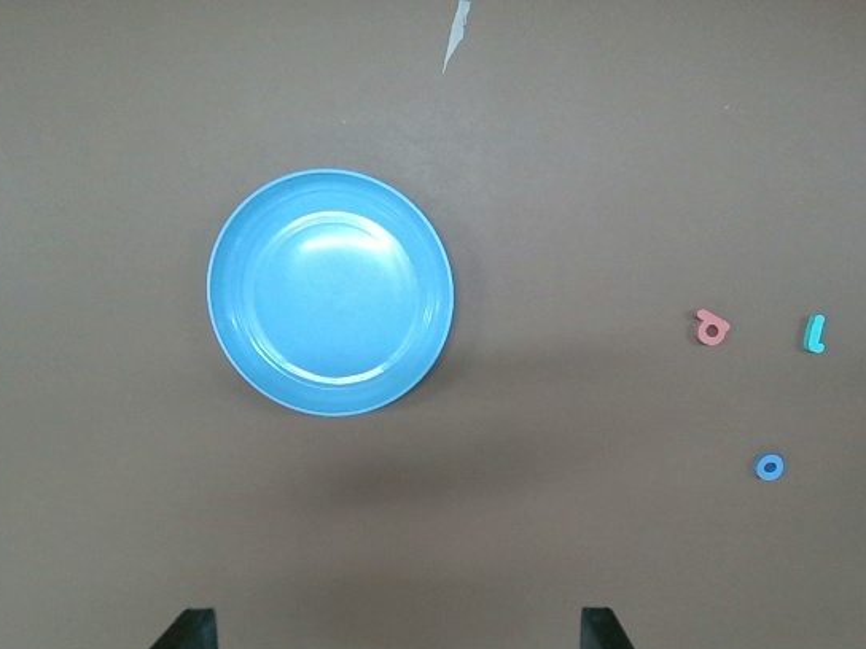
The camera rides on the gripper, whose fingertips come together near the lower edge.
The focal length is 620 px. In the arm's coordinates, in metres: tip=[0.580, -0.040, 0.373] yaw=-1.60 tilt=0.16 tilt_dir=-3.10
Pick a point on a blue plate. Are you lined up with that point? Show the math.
Blue plate: at (330, 277)
Spot straight below the gripper: (421, 356)
Gap right in the image ~ -0.075 m
Gap up in the image ~ 0.066 m
Image right, in the arm's axes = (cos(yaw), sin(yaw)) = (cos(-1.60), sin(-1.60)) = (-0.029, -1.000)
Image up, in the arm's axes = (-sin(yaw), cos(yaw)) = (1.000, -0.029)
Move = gap right * image right + gap up * image up = -0.075 * (-0.029, -1.000) + 0.066 * (1.000, -0.029) = (0.068, 0.073) m
Target = tip + move = (0.580, -0.040) + (0.068, 0.073) = (0.648, 0.033) m
Length of the move = sqrt(0.068**2 + 0.073**2) = 0.100 m
Lined up (within 0.02 m)? 0.100 >= 0.02, so no
